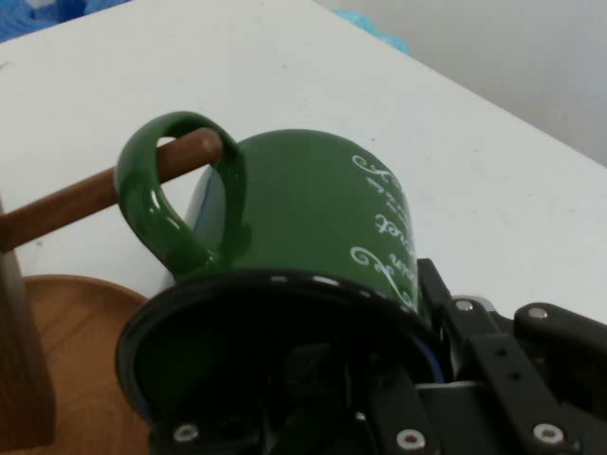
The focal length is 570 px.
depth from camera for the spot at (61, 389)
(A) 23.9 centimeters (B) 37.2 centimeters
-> (A)
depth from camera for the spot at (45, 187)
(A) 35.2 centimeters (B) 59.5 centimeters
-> (A)
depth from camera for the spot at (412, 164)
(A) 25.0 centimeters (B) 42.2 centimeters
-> (B)
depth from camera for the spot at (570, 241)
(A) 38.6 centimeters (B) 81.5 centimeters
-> (A)
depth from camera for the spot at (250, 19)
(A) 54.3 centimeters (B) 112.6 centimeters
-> (A)
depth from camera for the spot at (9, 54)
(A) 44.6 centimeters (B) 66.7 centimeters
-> (A)
